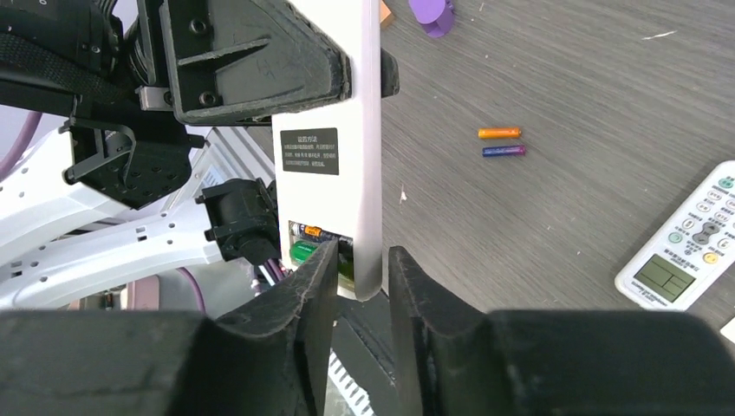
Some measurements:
(1) How much farther forward along the gripper's axis is the long white remote control than the fingertips, in cm? Reply in plain English.
Solution: Around 7 cm to go.
(2) How much more must the gripper move forward for its fingers to be level with the orange battery @ [504, 132], in cm? Reply in plain English.
Solution: 23 cm ahead.
(3) What direction, left or right, puts the gripper in line with the orange battery @ [504, 132]? Reply in plain English.
Solution: Right, that's it.
